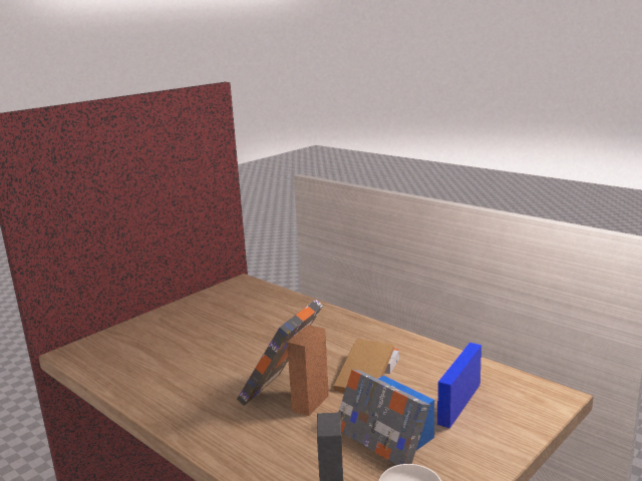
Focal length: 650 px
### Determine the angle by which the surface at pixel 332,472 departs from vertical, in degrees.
0

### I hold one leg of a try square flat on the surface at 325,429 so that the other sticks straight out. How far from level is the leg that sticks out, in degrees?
90

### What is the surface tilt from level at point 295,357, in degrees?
90

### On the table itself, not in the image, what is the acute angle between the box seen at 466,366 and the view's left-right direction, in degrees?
58

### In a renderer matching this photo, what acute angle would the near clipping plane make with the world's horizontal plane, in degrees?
71

